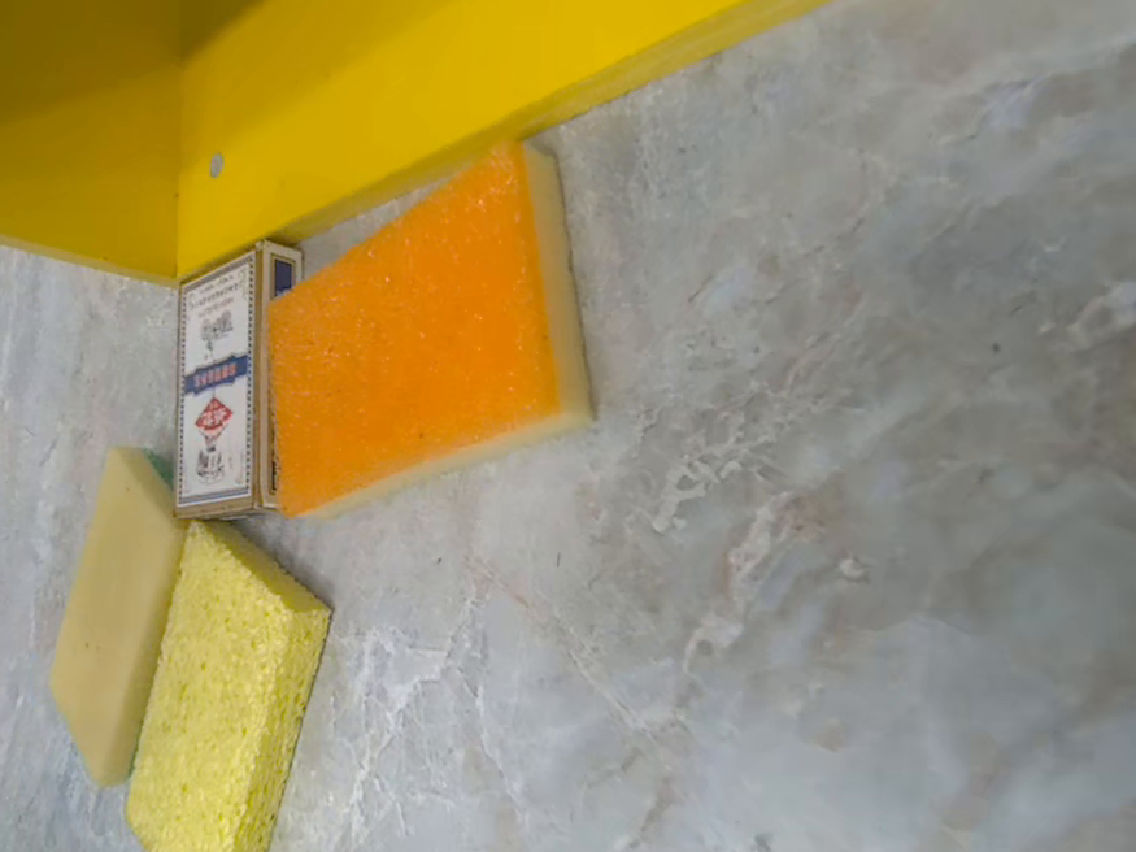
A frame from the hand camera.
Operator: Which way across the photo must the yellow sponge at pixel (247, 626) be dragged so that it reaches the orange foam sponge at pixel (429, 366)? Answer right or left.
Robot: Right.
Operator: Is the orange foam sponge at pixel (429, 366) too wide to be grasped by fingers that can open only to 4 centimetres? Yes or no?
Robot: Yes.
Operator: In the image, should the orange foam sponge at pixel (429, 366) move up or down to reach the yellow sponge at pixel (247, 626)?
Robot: Down.
